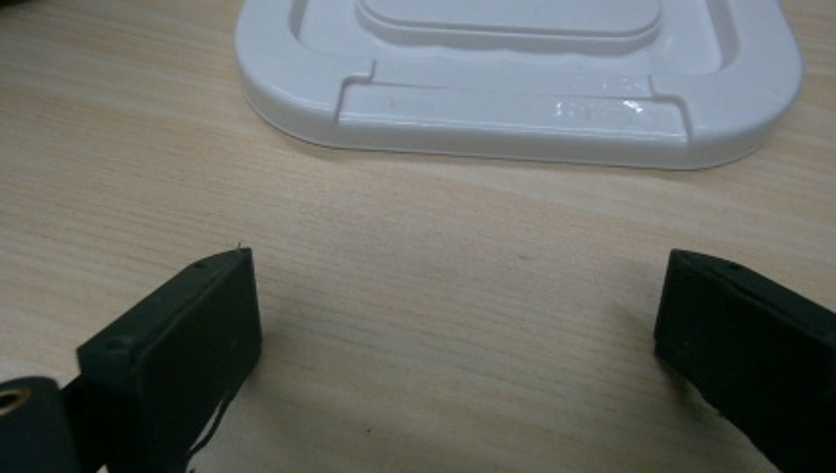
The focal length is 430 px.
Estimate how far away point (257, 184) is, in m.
0.118
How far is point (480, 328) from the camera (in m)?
0.100
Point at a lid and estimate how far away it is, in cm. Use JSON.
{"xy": [513, 79], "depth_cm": 12.6}
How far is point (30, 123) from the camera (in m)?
0.129
